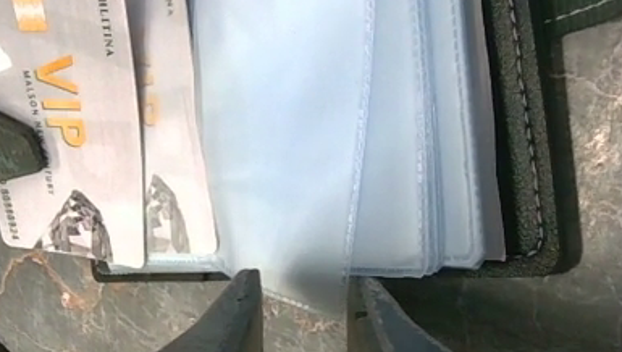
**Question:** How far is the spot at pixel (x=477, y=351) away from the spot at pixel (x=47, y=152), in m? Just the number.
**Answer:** 0.137

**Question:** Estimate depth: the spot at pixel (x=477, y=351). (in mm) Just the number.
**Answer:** 135

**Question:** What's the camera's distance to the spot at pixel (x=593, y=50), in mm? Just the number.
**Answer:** 119

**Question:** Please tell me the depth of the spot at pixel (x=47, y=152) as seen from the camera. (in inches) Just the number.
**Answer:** 8.1

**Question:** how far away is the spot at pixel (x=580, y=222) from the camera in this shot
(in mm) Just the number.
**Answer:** 121

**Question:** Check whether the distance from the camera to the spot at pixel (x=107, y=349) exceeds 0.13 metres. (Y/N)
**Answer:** Y

